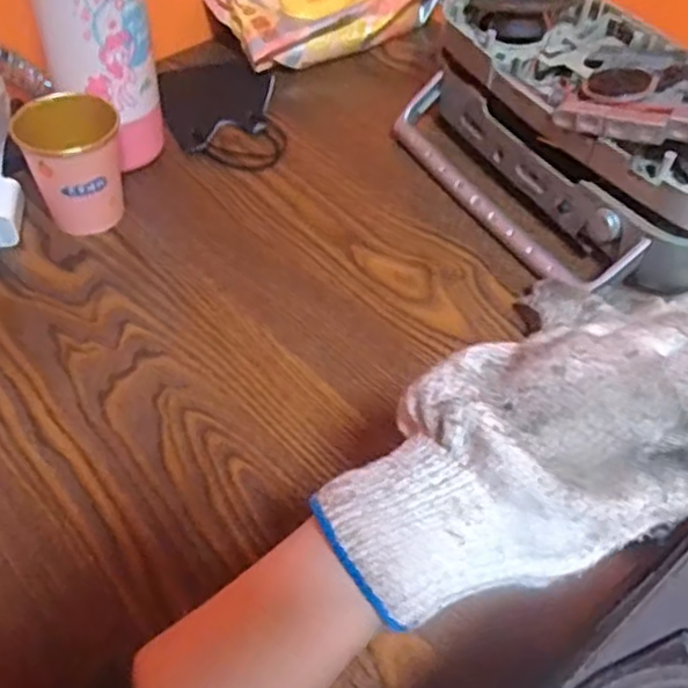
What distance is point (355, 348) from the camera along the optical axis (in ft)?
1.51

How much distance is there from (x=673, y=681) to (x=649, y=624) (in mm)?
20

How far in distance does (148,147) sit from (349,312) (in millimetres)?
209

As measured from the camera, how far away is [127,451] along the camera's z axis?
0.40 meters

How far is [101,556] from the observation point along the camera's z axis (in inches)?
14.21

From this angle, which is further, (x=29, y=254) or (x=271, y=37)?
(x=271, y=37)

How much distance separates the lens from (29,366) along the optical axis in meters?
0.43

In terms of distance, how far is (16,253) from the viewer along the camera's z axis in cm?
49.6

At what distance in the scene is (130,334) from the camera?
0.46 metres

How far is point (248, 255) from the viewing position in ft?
1.68

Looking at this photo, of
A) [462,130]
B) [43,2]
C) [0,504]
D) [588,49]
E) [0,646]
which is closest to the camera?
[0,646]

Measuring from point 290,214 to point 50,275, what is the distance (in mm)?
171

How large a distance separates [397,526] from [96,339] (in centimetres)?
28.7

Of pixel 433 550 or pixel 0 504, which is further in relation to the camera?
pixel 0 504

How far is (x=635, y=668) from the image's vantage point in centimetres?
26.2

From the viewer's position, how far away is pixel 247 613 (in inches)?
9.32

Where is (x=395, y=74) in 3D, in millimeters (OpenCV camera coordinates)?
(42, -228, 658)

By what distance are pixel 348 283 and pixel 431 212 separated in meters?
0.10

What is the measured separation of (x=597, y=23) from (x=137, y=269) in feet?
1.22

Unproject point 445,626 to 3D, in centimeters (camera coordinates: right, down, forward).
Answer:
(4.8, 13.4, 34.9)

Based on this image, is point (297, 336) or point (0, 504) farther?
point (297, 336)

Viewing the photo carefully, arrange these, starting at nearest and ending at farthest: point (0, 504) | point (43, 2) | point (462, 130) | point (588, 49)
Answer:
point (0, 504)
point (43, 2)
point (588, 49)
point (462, 130)

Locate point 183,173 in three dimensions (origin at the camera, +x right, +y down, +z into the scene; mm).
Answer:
(-122, -128, 563)
